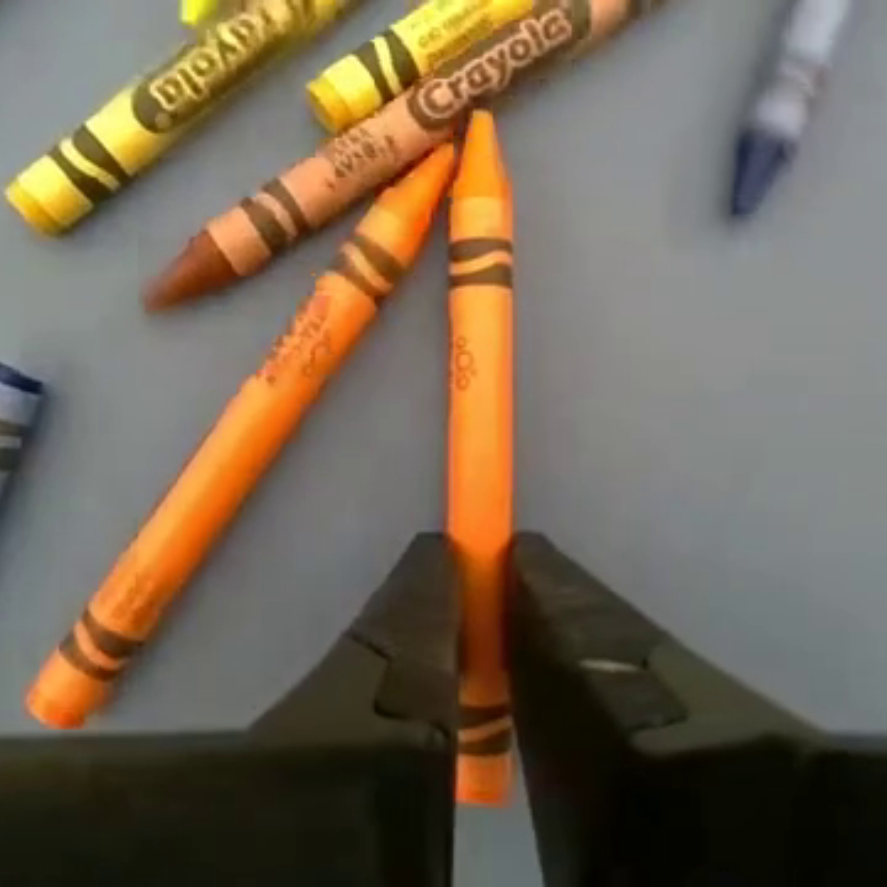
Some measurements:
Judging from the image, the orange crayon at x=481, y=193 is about 9.2 centimeters long.
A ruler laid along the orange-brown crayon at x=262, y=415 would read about 9.3 centimeters.
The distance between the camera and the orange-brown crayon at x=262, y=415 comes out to 10.4 centimeters.
